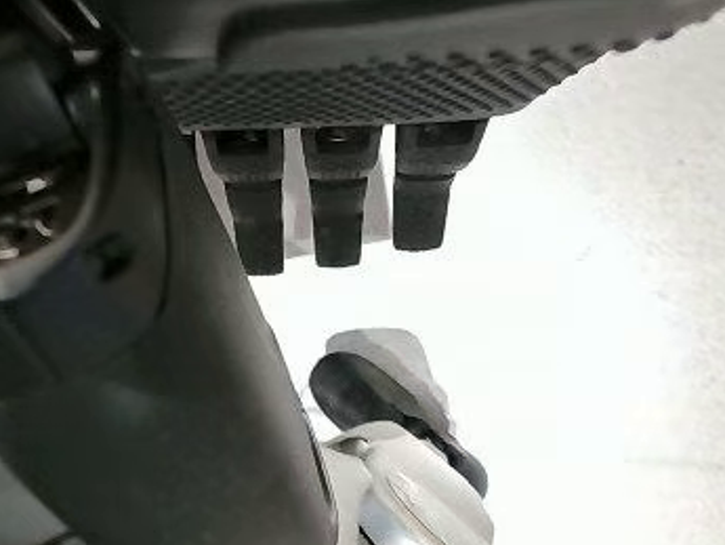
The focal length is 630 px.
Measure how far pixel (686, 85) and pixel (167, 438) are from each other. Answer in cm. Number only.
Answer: 65.4
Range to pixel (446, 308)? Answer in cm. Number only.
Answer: 60.7
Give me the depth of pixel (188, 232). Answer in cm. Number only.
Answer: 6.2
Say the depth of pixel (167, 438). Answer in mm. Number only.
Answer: 66
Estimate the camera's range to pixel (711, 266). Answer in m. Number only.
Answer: 0.589
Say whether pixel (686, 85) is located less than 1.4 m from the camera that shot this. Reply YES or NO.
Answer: YES.
